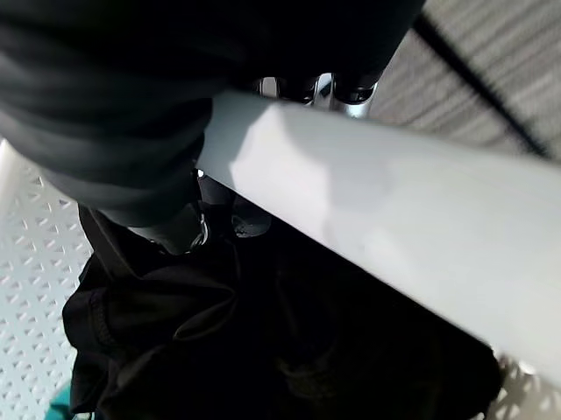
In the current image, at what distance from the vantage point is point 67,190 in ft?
0.198

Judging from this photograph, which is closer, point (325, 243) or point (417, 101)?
point (325, 243)

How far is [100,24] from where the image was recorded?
0.038 metres

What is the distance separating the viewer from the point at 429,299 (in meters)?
0.056

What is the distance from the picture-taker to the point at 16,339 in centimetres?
19.6

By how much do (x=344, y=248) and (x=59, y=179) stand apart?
2.51 inches

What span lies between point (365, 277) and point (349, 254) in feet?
0.182

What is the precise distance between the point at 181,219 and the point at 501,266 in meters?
0.076

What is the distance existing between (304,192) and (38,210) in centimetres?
17.0

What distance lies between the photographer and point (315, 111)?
0.063 meters

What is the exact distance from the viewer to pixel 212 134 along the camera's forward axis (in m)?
0.080

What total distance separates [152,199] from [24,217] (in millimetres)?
144

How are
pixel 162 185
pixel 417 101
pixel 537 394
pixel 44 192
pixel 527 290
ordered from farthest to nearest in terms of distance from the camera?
1. pixel 417 101
2. pixel 44 192
3. pixel 537 394
4. pixel 162 185
5. pixel 527 290

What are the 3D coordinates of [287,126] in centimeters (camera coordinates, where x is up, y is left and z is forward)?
(2.3, -0.5, 6.6)

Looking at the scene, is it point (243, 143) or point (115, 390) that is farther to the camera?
point (115, 390)

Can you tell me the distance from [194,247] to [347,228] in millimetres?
60

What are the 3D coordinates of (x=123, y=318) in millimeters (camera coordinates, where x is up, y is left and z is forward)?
(-43, 65, 125)

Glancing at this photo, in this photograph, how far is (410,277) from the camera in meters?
0.057

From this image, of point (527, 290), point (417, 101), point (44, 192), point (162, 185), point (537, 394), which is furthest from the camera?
point (417, 101)

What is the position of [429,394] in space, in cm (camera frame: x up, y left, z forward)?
(-6.4, -6.1, 10.4)

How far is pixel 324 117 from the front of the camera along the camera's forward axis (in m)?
0.062

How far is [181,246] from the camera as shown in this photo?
0.094 metres

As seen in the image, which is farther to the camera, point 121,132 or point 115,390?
point 115,390
